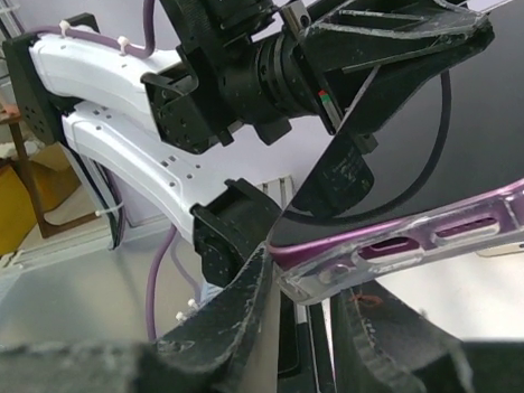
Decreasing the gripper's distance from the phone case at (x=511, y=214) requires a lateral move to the right.
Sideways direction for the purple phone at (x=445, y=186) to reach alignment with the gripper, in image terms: left.
